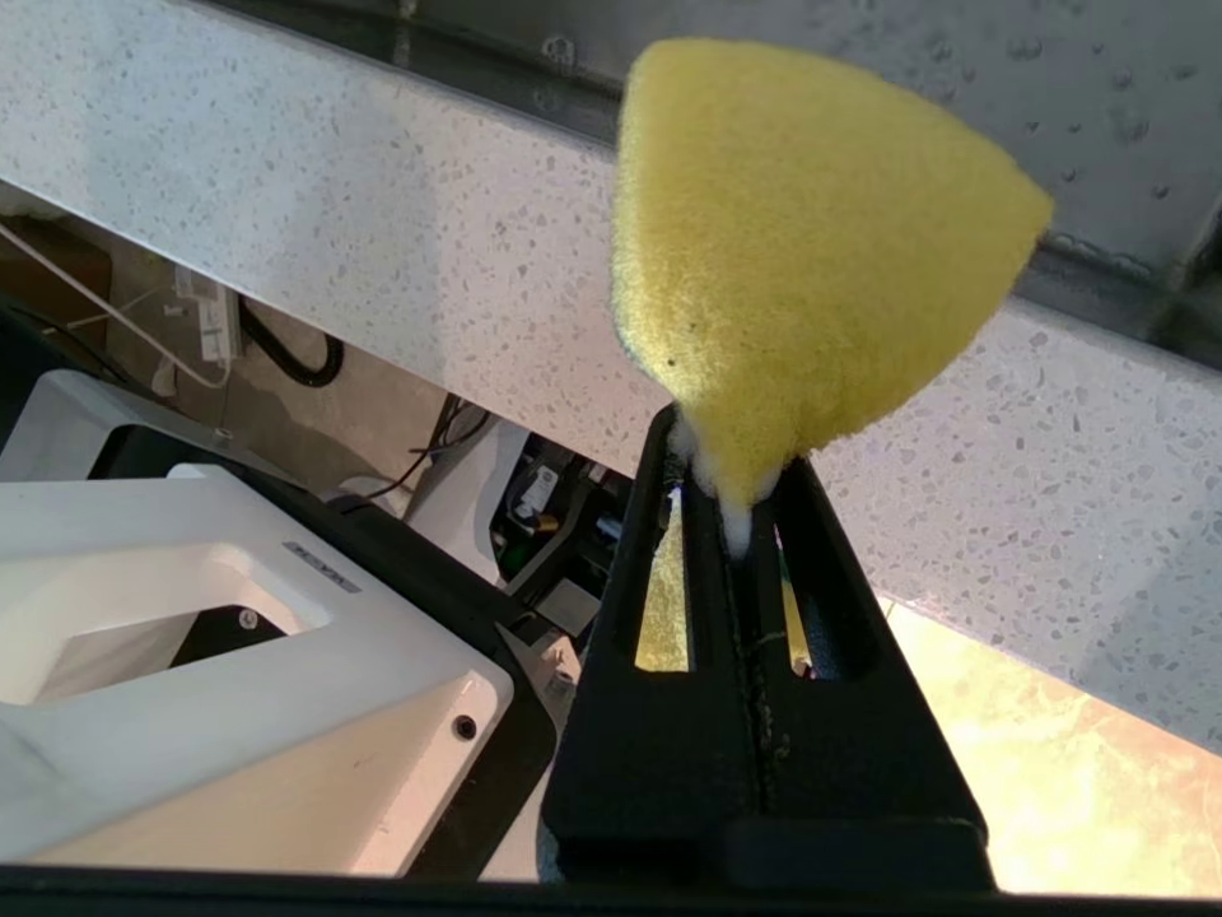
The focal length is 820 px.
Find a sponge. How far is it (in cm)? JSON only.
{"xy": [828, 220], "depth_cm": 10.5}
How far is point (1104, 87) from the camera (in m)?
0.397
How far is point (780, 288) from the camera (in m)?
0.104
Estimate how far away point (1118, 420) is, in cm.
23.8
